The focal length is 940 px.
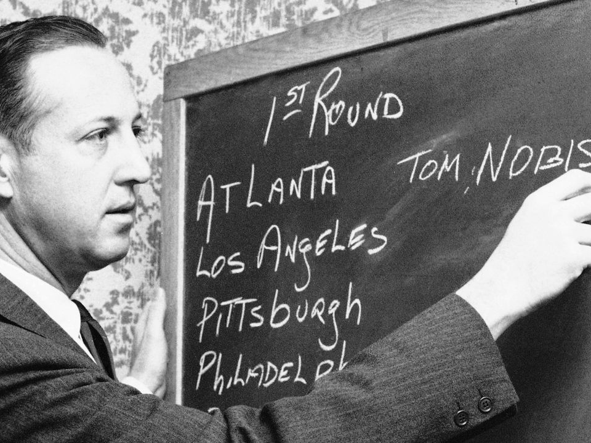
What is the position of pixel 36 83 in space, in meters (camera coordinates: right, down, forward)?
(-0.37, -0.20, 1.35)

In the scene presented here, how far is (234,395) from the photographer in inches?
63.9

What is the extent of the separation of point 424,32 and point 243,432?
67 cm

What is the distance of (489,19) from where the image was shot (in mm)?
1361

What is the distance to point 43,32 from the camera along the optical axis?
1.40 meters

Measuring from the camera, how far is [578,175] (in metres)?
1.19

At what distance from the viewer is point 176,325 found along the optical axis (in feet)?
5.67

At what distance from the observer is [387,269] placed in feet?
4.71

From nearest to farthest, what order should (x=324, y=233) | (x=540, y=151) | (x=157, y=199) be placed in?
1. (x=540, y=151)
2. (x=324, y=233)
3. (x=157, y=199)

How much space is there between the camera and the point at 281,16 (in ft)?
6.35

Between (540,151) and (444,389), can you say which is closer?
(444,389)

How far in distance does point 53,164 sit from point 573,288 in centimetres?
74

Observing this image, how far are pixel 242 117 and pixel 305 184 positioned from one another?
0.65ft

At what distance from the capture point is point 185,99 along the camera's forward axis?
1.78 metres

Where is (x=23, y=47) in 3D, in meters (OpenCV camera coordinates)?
(-0.40, -0.25, 1.37)

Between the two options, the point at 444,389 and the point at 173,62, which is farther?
the point at 173,62

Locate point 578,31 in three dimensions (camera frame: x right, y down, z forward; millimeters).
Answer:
(381, -256, 1266)

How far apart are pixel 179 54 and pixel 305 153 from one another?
0.60 meters

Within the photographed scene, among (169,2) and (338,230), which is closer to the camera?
(338,230)

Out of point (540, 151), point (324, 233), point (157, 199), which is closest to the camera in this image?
point (540, 151)

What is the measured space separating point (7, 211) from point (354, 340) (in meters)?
0.56

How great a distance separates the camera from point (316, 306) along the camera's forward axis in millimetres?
1521

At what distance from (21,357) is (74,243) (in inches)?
11.8
